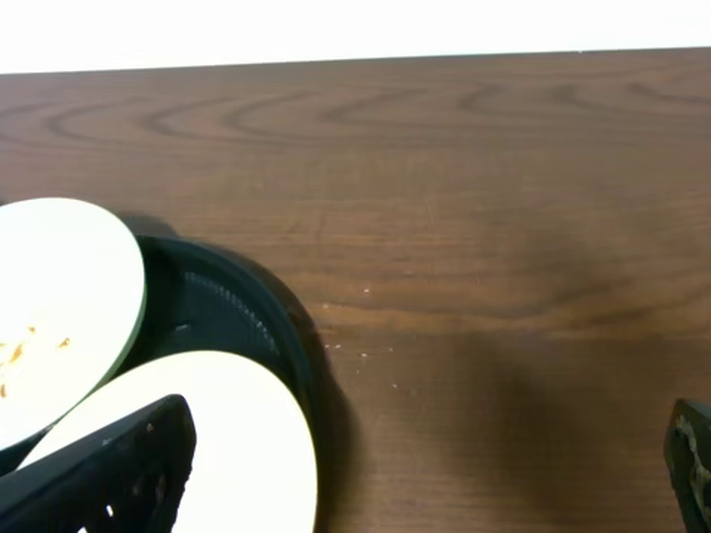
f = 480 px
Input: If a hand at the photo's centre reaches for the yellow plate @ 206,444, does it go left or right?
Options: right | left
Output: left
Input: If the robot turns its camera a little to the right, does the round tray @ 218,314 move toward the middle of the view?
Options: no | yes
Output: no
